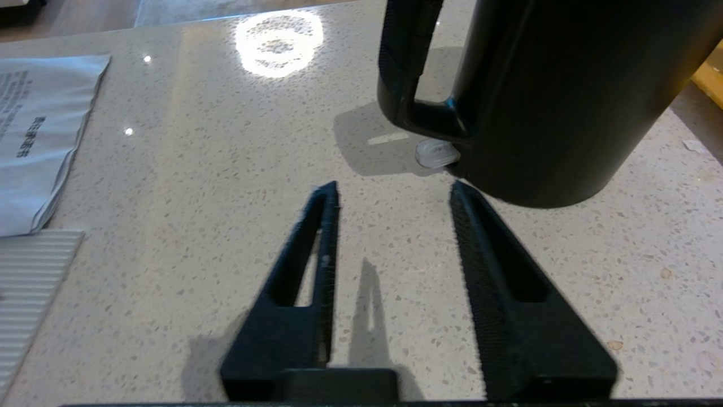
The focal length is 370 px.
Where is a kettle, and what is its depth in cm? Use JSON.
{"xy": [560, 96], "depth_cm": 18.8}
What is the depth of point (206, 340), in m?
0.227
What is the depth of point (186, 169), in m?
0.292
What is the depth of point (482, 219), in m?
0.118
